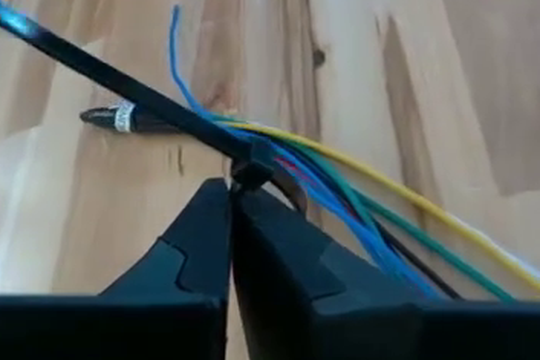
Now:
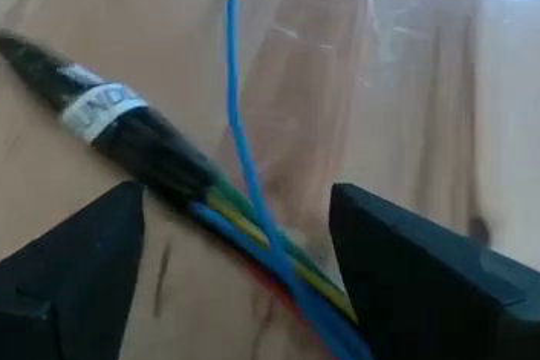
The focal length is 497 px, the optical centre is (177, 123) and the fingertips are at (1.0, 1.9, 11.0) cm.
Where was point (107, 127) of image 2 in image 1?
[133, 120]
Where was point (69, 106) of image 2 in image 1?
[115, 122]
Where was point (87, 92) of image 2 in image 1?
[117, 112]
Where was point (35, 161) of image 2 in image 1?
[119, 153]
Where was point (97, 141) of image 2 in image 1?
[131, 128]
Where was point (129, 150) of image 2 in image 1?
[145, 123]
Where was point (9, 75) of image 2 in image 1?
[96, 127]
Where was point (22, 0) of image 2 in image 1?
[92, 93]
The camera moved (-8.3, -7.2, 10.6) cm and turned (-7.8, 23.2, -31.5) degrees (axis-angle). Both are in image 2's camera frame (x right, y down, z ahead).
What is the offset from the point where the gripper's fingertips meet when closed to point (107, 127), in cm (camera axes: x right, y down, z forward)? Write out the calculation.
In image 1: (133, 120)
Lens distortion: small
Without the rotation = (133, 120) rotated by (7.8, -23.2, 31.5) degrees = (-51, -36)
Shift in y = -36 - 127 = -163 px
Pixels from centre = -36 - 123 = -159 px
Depth = (focal length * move down - pixels from centre * move ahead) / shift = (497 * (-7.2) - (-159) * 10.6) / (-163) = (-3578.4 - (-1685.4)) / (-163) = -1893 / (-163) = 11.6 cm
Right of the camera = (x - centre x) * depth / focal length = (107 - 177) * 11.6 / 497 = -1.6 cm
Down from the camera = (y - centre y) * depth / focal length = (127 - 123) * 11.6 / 497 = 0.1 cm
Offset = (right, down, depth) - fingertips = (-1.6, 0.1, 11.6) - (1.0, 1.9, 11.0) = (-2.6, -1.8, 0.6) cm
Between the fingers? maybe
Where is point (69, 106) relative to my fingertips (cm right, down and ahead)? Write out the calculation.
In image 1: (115, 122)
Lens distortion: small
Without the rotation = (115, 122) rotated by (7.8, -23.2, 31.5) degrees = (-73, -47)
Shift in y = -47 - 106 = -153 px
Pixels from centre = -47 - 123 = -170 px
Depth = (focal length * move down - pixels from centre * move ahead) / shift = (497 * (-7.2) - (-170) * 10.6) / (-153) = (-3578.4 - (-1802)) / (-153) = -1776.4 / (-153) = 11.6 cm
Right of the camera = (x - centre x) * depth / focal length = (69 - 177) * 11.6 / 497 = -2.5 cm
Down from the camera = (y - centre y) * depth / focal length = (106 - 123) * 11.6 / 497 = -0.4 cm
Offset = (right, down, depth) - fingertips = (-2.5, -0.4, 11.6) - (1.0, 1.9, 11.0) = (-3.5, -2.3, 0.6) cm
Between the fingers? no
